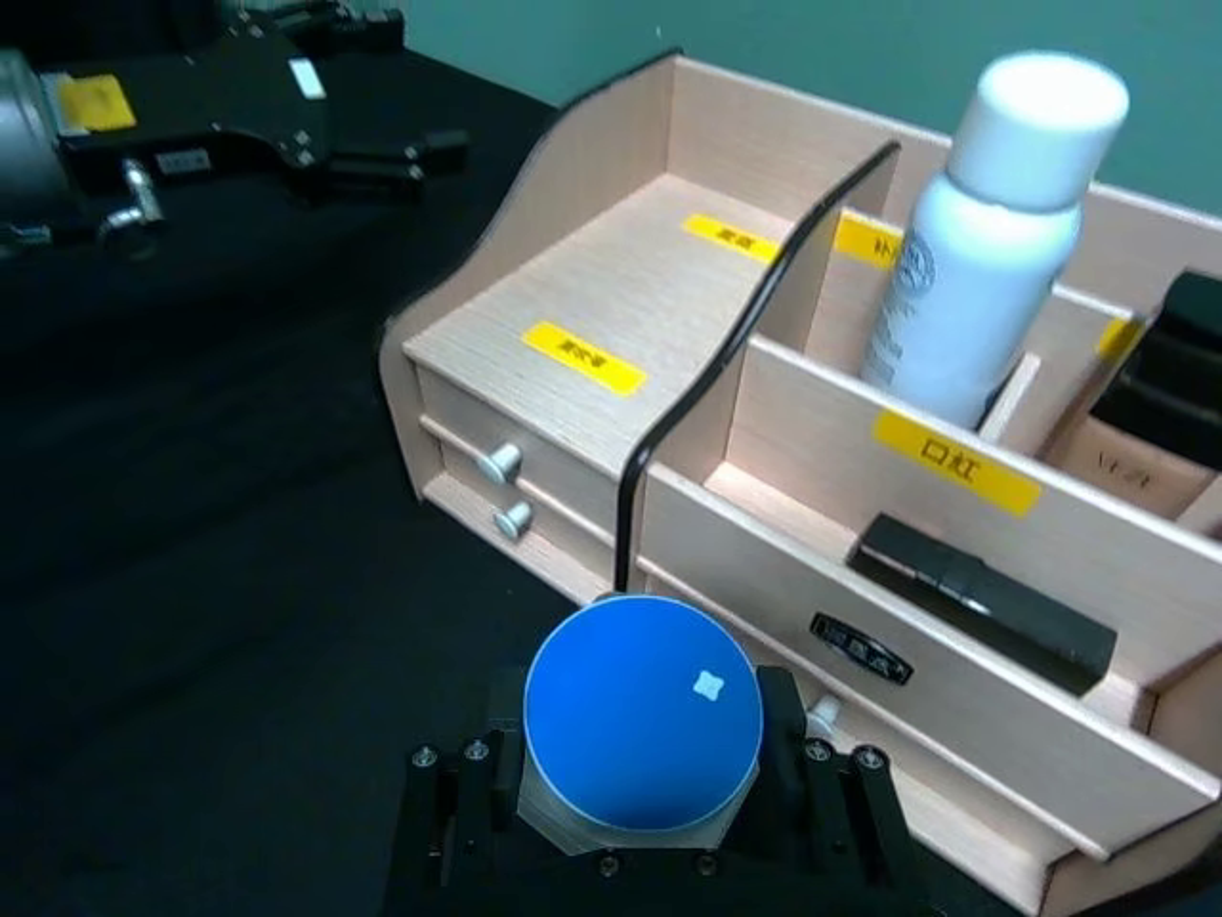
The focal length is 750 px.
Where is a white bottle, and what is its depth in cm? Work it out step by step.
Position in the image: (995, 224)
Endpoints: (923, 192), (1064, 265)
Size in the image = √((1064 - 923)² + (265 - 192)²) = 159 px
Physical size ≈ 4.2 cm
Depth = focal length × physical size / size in the image = 750 × 4.2 / 159 = 19.8 cm
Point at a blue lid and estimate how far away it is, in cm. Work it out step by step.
Position in the image: (642, 717)
Endpoints: (524, 713), (760, 713)
Size in the image = 760 - 524 = 236 px
Physical size ≈ 4.6 cm
Depth = focal length × physical size / size in the image = 750 × 4.6 / 236 = 14.6 cm
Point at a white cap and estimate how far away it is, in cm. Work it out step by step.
Position in the image: (1045, 113)
Endpoints: (1007, 205), (1070, 55)
Size in the image = √((1070 - 1007)² + (205 - 55)²) = 163 px
Physical size ≈ 3.8 cm
Depth = focal length × physical size / size in the image = 750 × 3.8 / 163 = 17.5 cm
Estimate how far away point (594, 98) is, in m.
0.302
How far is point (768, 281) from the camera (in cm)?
24.8
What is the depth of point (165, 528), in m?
0.322
